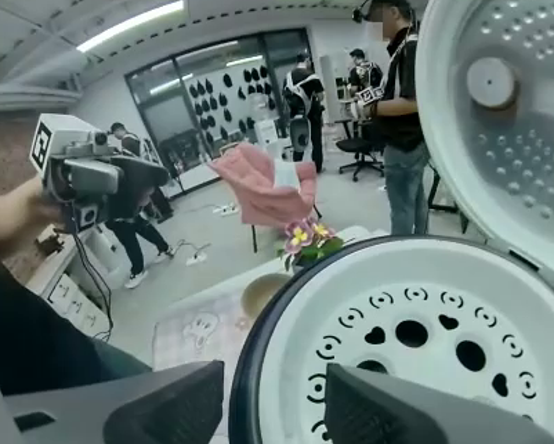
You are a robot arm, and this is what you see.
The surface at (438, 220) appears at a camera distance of 164.1 centimeters.
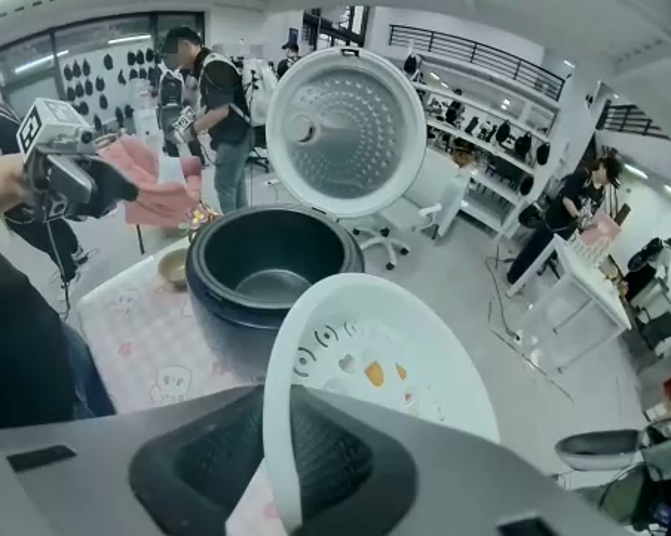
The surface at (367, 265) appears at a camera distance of 188.5 centimeters.
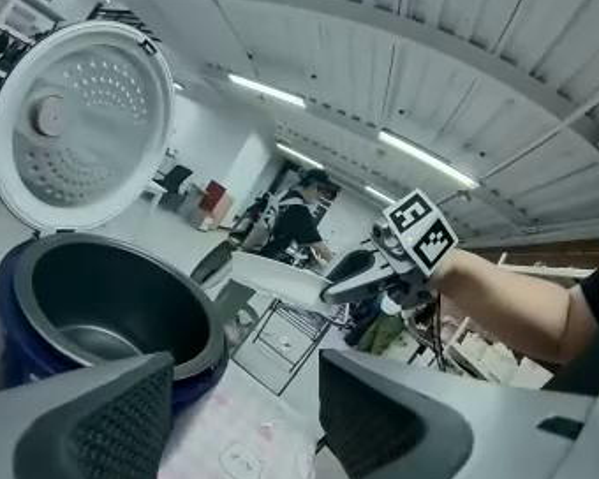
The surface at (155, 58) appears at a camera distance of 26.4 centimeters.
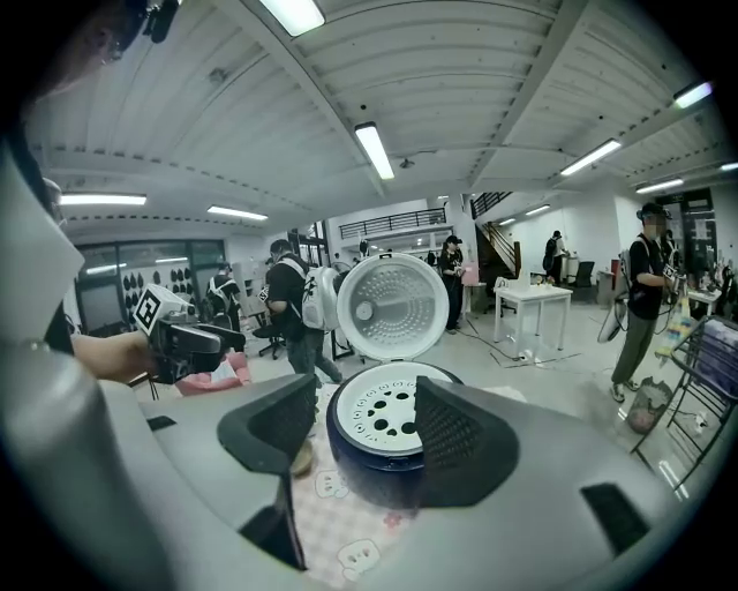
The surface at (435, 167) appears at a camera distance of 264.1 centimeters.
